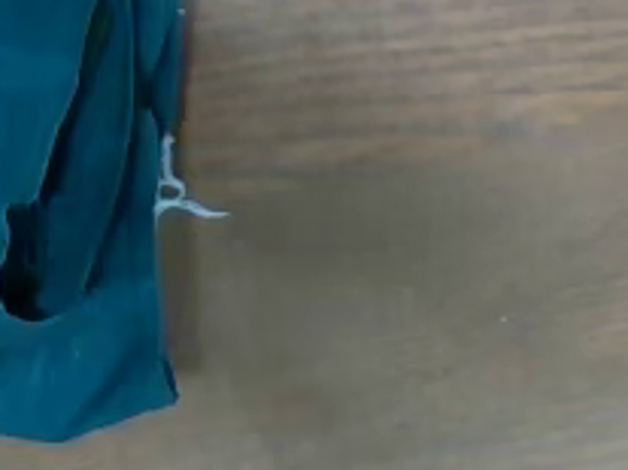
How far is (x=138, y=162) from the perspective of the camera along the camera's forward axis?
0.398m

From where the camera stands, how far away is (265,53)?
0.478 metres

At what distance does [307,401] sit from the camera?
1.364 ft

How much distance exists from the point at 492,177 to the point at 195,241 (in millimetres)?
136

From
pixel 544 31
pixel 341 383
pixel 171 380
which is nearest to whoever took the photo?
pixel 171 380

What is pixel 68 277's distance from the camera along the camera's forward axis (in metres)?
0.358

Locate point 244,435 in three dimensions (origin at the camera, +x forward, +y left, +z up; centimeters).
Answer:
(41.3, 2.9, -8.5)

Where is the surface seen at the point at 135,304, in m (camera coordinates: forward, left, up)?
(0.373, 0.066, -0.027)

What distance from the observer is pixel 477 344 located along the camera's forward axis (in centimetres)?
41.8

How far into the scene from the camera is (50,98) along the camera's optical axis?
1.247 feet

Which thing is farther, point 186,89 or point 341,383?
point 186,89

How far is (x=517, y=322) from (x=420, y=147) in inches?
3.66

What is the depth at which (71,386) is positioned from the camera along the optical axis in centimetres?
36.7

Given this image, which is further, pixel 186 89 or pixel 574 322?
pixel 186 89

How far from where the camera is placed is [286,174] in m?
0.454

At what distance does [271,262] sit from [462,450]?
0.385ft

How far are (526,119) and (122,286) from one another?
20.0 centimetres

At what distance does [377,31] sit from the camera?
0.477 meters

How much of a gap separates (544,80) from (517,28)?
0.030 meters

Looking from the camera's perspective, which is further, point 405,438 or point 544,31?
point 544,31

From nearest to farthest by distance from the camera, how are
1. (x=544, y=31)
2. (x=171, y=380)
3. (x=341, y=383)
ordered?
1. (x=171, y=380)
2. (x=341, y=383)
3. (x=544, y=31)

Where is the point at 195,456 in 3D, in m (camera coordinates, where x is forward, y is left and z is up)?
(0.411, 0.049, -0.093)

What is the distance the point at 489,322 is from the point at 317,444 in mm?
91
